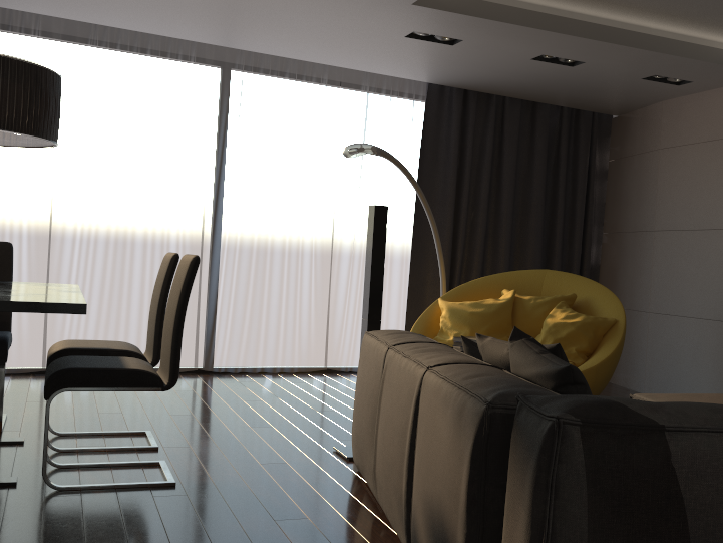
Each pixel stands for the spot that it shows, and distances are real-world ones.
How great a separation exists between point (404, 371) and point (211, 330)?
4.31 metres

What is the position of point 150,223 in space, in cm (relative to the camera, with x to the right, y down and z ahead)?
(-160, -37, 700)

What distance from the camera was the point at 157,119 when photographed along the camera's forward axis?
7.03 m

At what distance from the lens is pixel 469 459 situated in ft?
7.09

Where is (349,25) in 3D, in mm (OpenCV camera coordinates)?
(-71, -1594, 5772)

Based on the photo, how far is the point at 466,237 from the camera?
782cm

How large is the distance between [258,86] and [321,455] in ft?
12.5

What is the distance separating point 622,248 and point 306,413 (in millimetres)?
3686

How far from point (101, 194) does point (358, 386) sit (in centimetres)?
366

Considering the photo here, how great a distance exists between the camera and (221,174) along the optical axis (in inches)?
285

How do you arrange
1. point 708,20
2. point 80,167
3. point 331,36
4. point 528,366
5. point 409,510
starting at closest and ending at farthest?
point 528,366
point 409,510
point 708,20
point 331,36
point 80,167

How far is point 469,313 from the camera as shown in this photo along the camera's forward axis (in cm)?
608

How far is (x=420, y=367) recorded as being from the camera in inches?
114

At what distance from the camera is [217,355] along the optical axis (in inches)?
286

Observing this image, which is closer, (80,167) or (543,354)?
(543,354)

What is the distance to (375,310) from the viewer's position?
176 inches

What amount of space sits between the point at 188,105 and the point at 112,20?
103 centimetres

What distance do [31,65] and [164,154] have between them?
3201 mm

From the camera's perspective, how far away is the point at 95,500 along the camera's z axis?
353 centimetres

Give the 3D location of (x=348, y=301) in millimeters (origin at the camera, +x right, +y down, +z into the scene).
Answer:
(-107, 261, 7710)

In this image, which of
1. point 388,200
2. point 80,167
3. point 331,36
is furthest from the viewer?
point 388,200

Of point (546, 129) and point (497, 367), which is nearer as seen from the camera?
point (497, 367)

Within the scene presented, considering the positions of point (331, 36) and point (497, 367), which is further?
point (331, 36)
